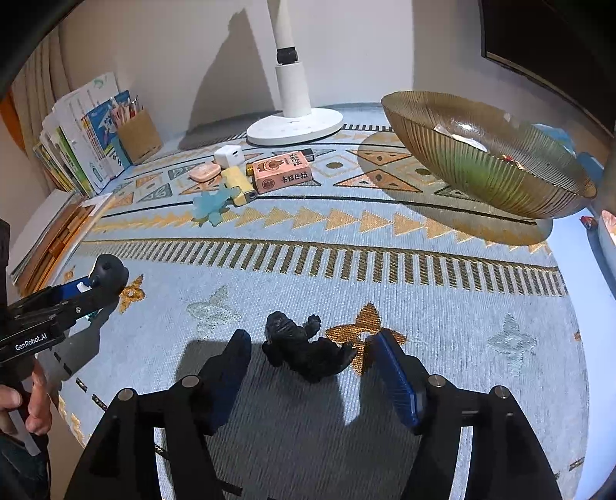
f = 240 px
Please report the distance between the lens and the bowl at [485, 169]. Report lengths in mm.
119 millimetres
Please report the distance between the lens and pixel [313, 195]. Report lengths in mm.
214 millimetres
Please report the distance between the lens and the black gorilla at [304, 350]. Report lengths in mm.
102 millimetres
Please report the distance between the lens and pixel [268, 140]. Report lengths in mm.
293 millimetres
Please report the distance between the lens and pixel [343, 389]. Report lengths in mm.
112 millimetres
